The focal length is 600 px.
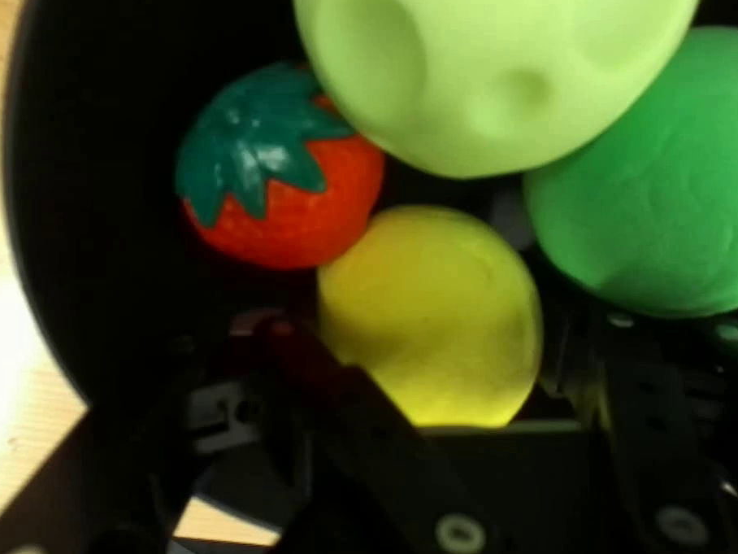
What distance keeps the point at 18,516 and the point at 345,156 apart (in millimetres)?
82

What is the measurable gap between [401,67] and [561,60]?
0.024 meters

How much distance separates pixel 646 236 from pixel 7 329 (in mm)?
175

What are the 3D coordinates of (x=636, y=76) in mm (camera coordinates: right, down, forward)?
(43, -32, 100)

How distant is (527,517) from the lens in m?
0.080

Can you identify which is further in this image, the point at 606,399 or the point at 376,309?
the point at 376,309

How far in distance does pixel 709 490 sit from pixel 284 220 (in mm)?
82

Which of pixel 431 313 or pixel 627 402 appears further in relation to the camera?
pixel 431 313

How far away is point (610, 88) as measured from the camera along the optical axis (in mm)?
99

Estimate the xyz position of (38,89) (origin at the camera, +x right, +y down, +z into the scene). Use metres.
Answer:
(-0.056, -0.032, 0.097)

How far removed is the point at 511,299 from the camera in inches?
5.34

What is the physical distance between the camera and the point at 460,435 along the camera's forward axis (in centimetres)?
9.4

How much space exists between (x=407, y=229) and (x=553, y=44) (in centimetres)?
5.7

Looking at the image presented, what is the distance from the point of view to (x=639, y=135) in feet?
0.370

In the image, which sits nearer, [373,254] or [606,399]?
[606,399]

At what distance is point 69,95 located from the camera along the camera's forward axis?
10.3 cm

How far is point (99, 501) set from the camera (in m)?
0.079

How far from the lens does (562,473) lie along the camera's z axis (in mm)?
88

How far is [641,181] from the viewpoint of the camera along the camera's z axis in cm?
11.5

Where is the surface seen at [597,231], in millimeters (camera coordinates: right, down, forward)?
(46, -9, 124)

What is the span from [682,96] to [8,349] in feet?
0.623
